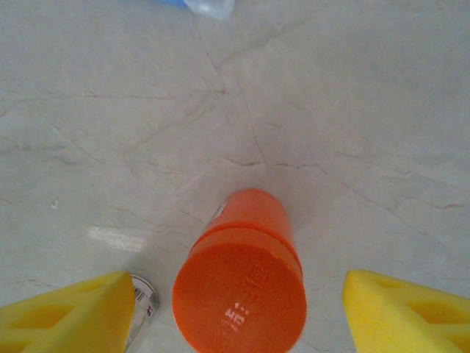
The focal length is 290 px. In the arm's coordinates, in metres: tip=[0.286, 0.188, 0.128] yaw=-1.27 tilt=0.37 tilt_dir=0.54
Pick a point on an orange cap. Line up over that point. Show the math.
Orange cap: pixel (239, 293)
Going straight down, the gripper lands at: (238, 274)
Gap right in the picture ≈ 0.000 m
Gap up in the picture ≈ -0.006 m
Picture right, in the arm's axes = (cos(yaw), sin(yaw)) = (cos(-1.27), sin(-1.27)) = (0.296, -0.955)
Picture up, in the arm's axes = (-sin(yaw), cos(yaw)) = (0.955, 0.296)
Move = gap right × picture right + gap up × picture up = 0.000 × (0.296, -0.955) + (-0.006) × (0.955, 0.296) = (-0.006, -0.002) m
Target = tip + move = (0.286, 0.188) + (-0.006, -0.002) = (0.280, 0.186) m
Length of the move = √((-0.006)² + (-0.002)²) = 0.006 m
Already lined up (within 0.02 m)? 0.006 < 0.02, so yes
